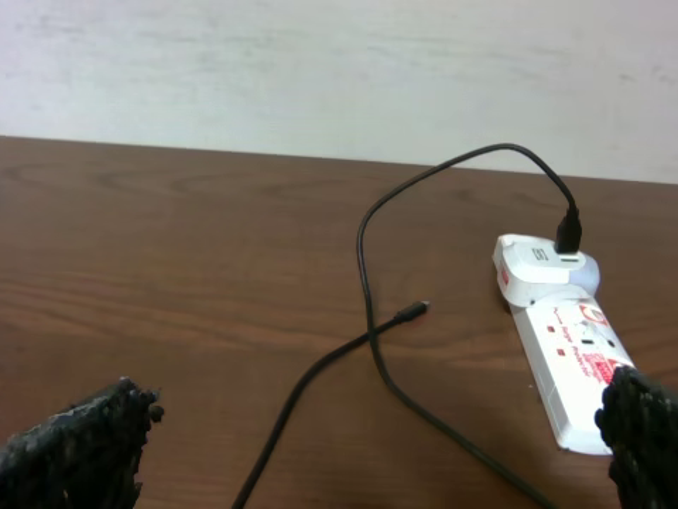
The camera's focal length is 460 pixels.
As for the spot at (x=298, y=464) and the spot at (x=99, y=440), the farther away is the spot at (x=298, y=464).
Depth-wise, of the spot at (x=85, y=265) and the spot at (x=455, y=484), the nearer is the spot at (x=455, y=484).
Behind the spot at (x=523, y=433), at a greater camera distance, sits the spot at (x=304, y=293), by 105 millimetres.
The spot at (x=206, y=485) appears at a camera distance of 253 millimetres.
